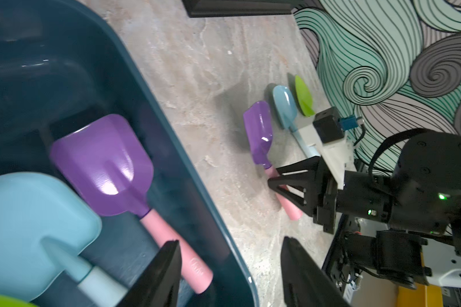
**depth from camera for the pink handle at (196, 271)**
Roughly 0.210 m.

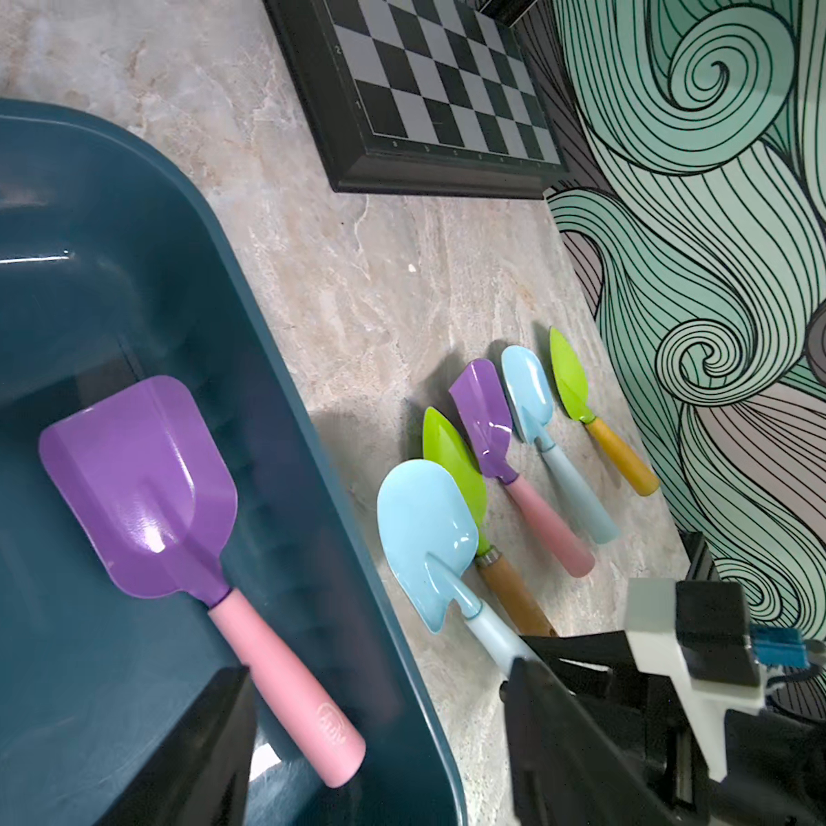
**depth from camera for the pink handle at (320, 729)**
Roughly 0.220 m.

